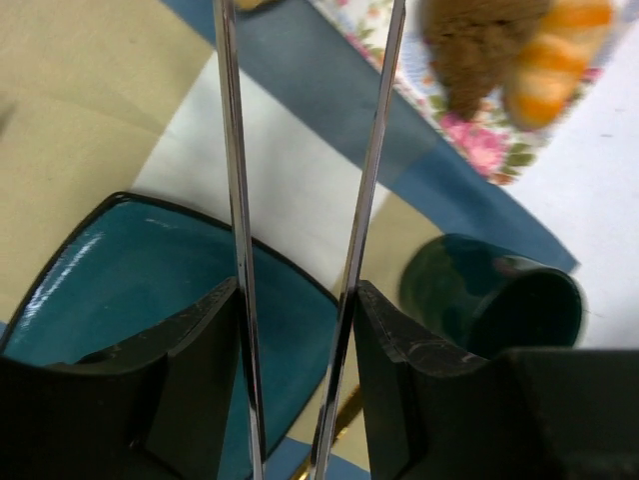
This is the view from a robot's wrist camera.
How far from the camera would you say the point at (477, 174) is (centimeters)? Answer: 27.2
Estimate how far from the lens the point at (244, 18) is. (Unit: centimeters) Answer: 21.0
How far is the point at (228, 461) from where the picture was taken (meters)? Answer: 0.276
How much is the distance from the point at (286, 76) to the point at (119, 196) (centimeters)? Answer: 11.3
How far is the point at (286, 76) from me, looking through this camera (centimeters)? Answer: 22.4
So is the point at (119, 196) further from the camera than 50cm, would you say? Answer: No.
